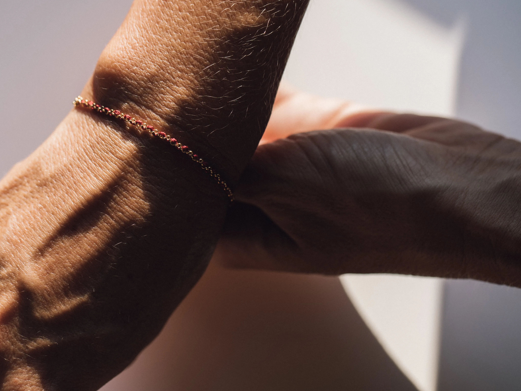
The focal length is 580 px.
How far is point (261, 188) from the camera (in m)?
0.21
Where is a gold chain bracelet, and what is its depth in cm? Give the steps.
Pixel: (157, 135)
Edges: (78, 97), (232, 192)
Apparent span = √((232 - 78)² + (192 - 97)²) = 181 px
Physical span ≈ 5.8 cm
Depth = focal length · physical span / apparent span = 580 · 5.8 / 181 = 18.6 cm
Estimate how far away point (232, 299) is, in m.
0.24
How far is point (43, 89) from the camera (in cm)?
26.9
